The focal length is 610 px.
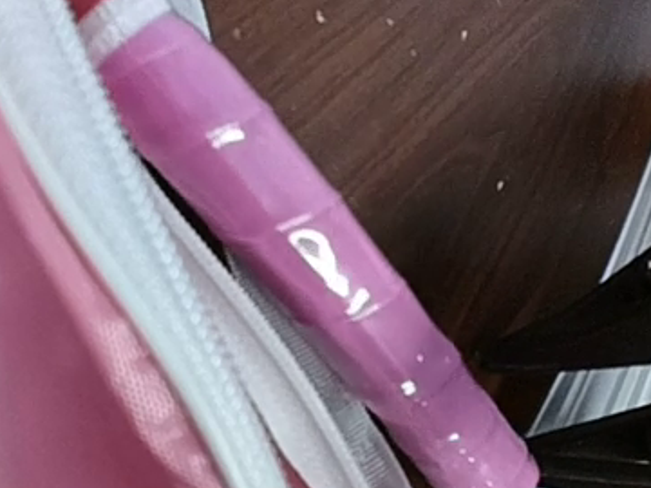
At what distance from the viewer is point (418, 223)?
0.182m

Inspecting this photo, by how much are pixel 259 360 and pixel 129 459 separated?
0.034 meters

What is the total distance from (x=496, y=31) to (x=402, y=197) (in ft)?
0.300

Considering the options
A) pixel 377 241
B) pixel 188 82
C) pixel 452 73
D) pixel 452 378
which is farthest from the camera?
pixel 452 73

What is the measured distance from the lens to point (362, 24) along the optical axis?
17.9 centimetres

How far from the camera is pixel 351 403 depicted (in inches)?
5.68

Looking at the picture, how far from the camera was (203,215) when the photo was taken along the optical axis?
12.4cm

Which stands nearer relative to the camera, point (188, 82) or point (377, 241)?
point (188, 82)

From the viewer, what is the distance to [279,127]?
12.5 centimetres

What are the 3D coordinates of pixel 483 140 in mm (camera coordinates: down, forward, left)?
(-37, 207, -55)

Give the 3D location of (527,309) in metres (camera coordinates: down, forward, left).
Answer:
(0.023, 0.212, -0.073)

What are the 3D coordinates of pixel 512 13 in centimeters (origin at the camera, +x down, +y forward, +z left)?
(-9.5, 23.0, -7.5)

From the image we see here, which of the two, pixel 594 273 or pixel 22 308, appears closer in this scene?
pixel 22 308

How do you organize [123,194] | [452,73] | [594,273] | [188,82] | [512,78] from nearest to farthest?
[123,194], [188,82], [452,73], [512,78], [594,273]

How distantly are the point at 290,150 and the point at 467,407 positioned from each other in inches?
3.07

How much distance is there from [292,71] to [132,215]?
109 millimetres

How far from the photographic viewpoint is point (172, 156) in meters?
0.116

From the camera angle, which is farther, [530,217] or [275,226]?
[530,217]

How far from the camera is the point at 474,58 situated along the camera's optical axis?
209mm

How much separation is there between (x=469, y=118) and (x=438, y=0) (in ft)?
0.143

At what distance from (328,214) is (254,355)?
33 millimetres

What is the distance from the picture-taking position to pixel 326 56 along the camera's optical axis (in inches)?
6.63

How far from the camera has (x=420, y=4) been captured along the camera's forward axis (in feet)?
0.642
